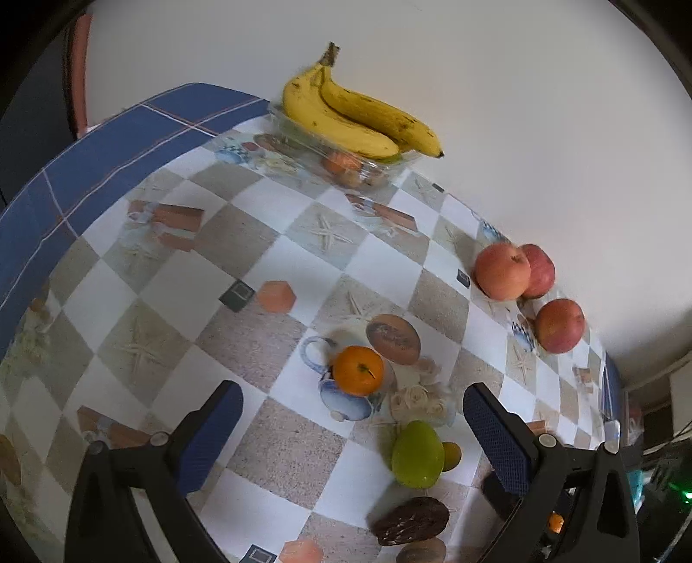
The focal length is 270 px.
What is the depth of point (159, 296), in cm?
17.4
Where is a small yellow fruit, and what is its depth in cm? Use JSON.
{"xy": [453, 452], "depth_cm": 18.0}
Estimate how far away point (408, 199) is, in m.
0.34
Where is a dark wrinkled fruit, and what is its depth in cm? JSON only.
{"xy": [419, 519], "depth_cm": 14.0}
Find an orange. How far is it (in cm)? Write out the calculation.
Position in the image: (359, 366)
Endpoints: (332, 368), (383, 373)
Size in pixels = √((383 - 332)² + (373 - 368)²) = 51 px
Physical size ≈ 3.6 cm
Distance from the camera = focal length · physical size / size in pixels = 270 · 3.6 / 51 = 19.1 cm
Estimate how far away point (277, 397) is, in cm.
17.9
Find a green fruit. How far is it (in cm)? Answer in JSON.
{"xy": [419, 452], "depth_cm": 16.0}
